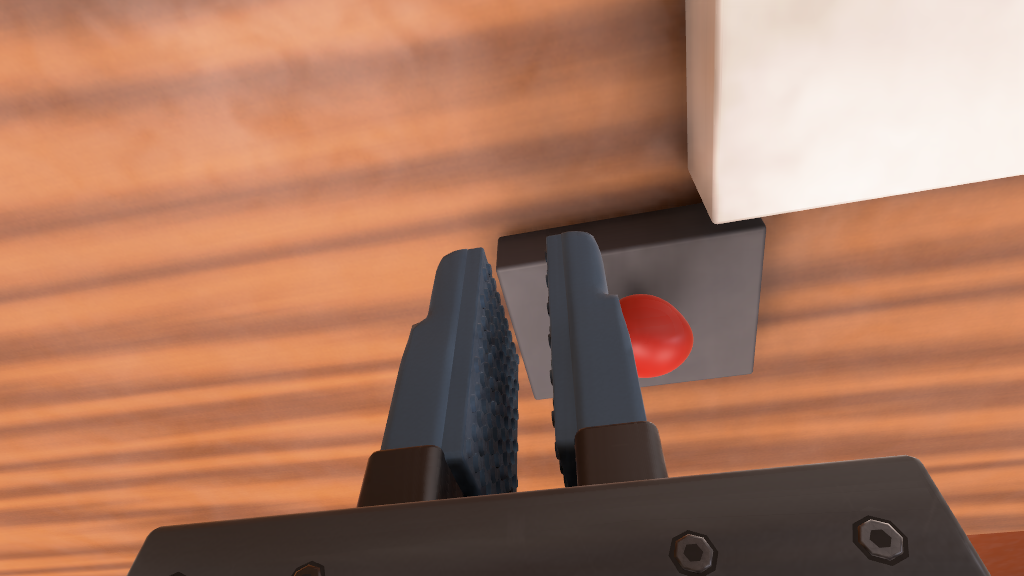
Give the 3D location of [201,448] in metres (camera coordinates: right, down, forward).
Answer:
(-0.206, 0.107, 0.369)

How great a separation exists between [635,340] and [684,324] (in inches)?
0.68

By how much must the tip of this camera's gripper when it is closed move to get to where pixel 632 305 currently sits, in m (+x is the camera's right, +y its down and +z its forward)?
(0.034, 0.002, 0.046)

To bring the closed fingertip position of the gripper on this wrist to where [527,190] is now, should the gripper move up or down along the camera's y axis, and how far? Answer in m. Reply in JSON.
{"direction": "up", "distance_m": 0.045}

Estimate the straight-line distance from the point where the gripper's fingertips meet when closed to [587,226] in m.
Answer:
0.119

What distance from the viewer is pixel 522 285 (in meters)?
0.239

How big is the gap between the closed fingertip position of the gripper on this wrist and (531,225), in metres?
0.122

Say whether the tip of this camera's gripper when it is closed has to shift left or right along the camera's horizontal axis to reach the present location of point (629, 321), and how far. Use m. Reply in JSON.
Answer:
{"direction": "right", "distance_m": 0.032}

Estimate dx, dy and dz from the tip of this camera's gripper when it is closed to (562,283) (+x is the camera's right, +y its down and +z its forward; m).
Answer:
(0.005, -0.005, -0.026)

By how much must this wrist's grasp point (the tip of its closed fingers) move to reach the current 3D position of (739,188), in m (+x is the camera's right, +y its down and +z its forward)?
(0.073, -0.038, 0.058)

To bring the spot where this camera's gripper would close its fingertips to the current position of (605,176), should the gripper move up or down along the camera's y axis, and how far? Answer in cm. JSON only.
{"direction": "up", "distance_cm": 5.0}

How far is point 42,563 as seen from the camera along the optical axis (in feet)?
1.608

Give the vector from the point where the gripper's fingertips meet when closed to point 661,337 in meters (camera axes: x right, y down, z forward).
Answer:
(0.041, 0.011, 0.038)

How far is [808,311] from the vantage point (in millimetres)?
279

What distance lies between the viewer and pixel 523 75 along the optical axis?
0.675ft

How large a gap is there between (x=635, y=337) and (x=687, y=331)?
17 mm

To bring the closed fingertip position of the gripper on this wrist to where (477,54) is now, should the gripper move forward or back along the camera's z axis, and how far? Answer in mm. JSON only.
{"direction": "forward", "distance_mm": 70}

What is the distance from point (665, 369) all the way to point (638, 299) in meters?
0.024

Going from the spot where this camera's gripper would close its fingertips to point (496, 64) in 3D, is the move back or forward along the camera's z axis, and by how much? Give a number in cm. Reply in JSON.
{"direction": "forward", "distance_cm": 7.2}

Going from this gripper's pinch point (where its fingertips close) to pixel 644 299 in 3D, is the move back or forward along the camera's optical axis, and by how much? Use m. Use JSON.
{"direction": "forward", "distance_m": 0.048}
